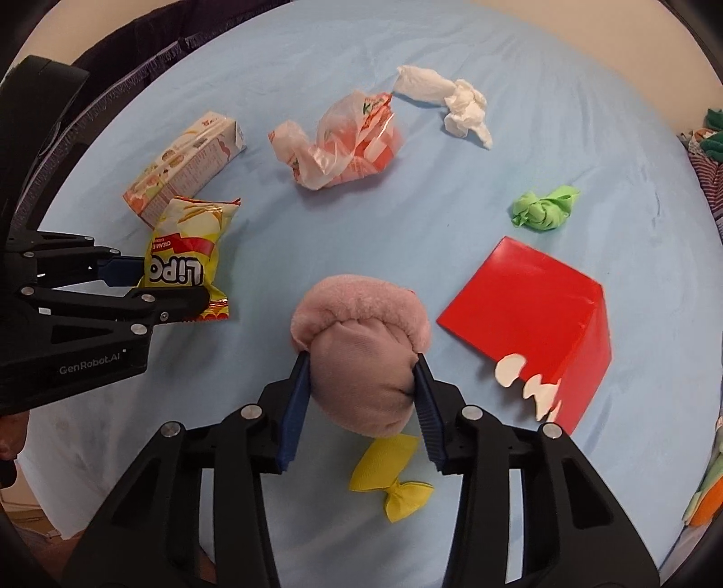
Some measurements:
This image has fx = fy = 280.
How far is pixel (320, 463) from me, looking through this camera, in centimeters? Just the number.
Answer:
14.5
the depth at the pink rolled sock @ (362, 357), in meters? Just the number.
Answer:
0.104
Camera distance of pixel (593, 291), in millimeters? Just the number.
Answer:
131
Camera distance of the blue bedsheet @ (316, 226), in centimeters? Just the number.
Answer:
19.1
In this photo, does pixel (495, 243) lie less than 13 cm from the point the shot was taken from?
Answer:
no
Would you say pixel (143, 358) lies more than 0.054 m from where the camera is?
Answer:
yes
